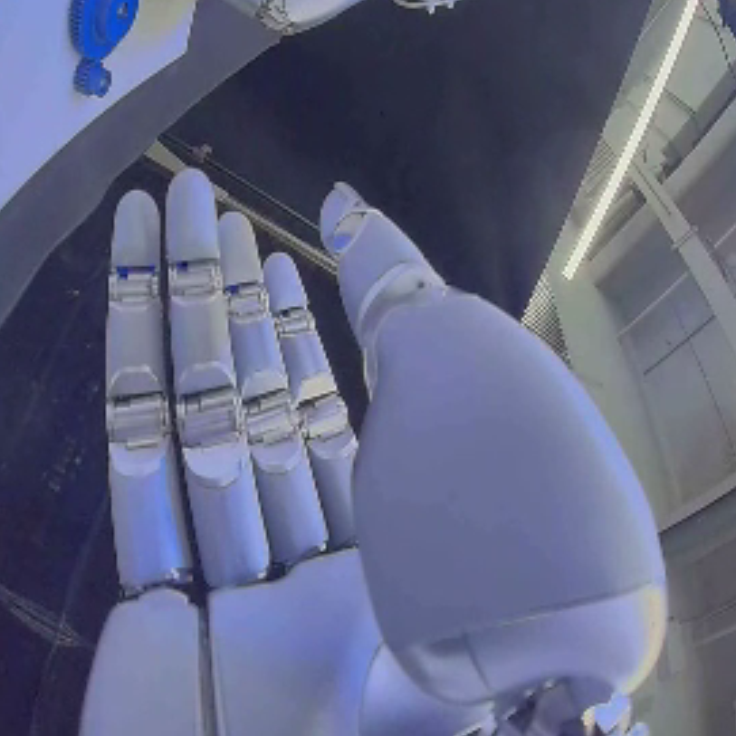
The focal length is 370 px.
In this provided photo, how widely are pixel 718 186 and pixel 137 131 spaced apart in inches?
127.16

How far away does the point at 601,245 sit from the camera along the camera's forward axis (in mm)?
2618

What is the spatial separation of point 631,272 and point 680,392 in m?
0.89

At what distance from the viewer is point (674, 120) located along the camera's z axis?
2.12 metres

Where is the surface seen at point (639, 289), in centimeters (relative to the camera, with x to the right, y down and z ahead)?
(214.9, -46.5, 236.5)

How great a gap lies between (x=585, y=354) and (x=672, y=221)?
0.97 meters

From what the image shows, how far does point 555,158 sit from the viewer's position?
0.99m

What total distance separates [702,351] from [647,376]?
46.0 cm

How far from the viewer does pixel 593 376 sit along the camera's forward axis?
1919 millimetres

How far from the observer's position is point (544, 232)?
1.12 metres

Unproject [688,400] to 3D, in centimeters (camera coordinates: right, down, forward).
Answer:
(222.9, 23.7, 194.9)

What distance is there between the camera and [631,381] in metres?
2.26

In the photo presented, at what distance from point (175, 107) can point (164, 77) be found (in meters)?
0.06

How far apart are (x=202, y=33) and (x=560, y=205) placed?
1.14 m

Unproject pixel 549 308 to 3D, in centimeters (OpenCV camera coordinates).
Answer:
(103.8, -26.2, 190.8)

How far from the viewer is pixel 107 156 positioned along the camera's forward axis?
25.5 cm

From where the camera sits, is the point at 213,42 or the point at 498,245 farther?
the point at 498,245

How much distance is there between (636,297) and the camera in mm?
2386

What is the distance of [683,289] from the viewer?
2.05 metres
